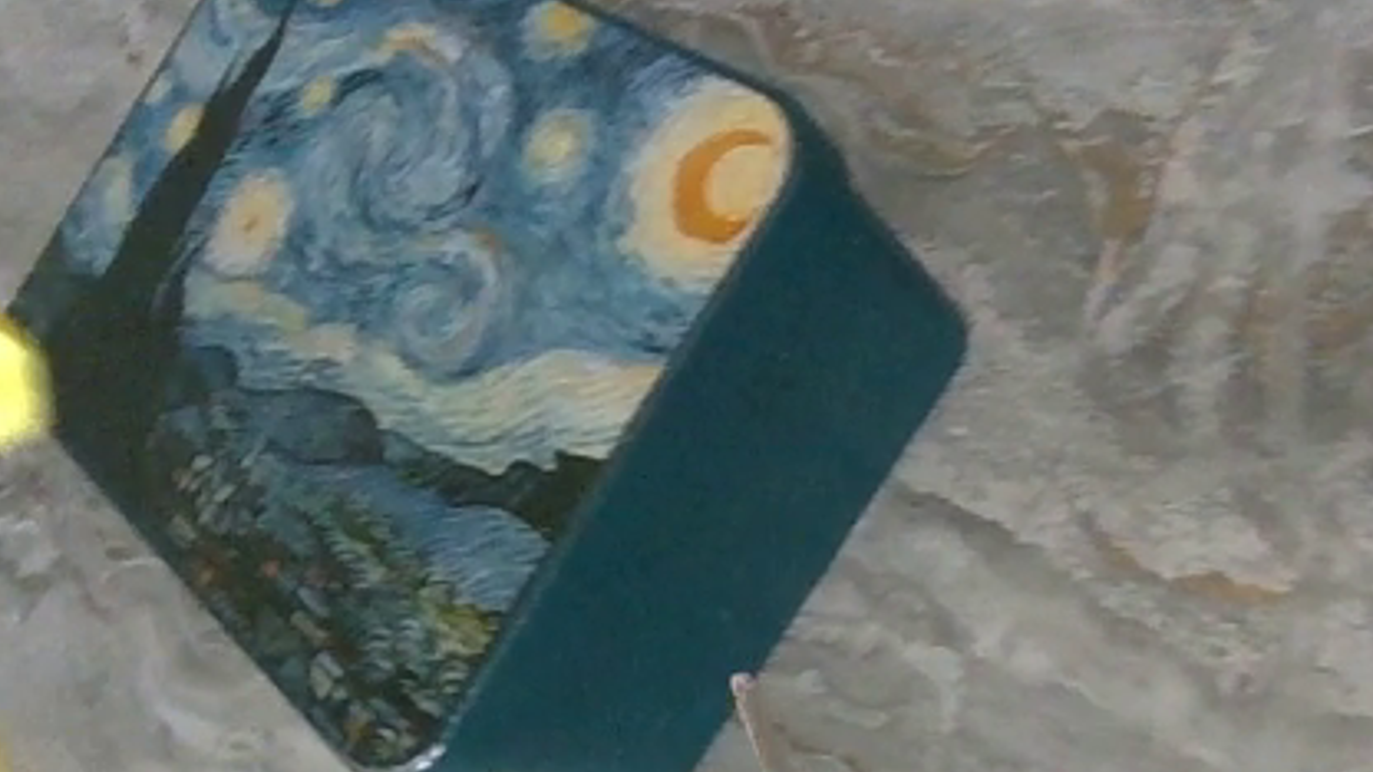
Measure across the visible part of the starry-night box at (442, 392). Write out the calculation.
True size ≈ 12.7 cm
Edges: (261, 668), (672, 42)
Size in pixels = √((672 − 261)² + (668 − 42)²) = 749 px
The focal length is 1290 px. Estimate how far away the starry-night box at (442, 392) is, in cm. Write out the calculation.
Depth = focal length × true size ÷ size in pixels = 1290 × 12.7 ÷ 749 = 21.9 cm
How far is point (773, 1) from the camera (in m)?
0.312
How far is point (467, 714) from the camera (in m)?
0.199
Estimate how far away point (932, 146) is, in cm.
28.1
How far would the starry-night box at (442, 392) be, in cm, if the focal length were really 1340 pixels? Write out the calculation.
Depth = focal length × true size ÷ size in pixels = 1340 × 12.7 ÷ 749 = 22.7 cm
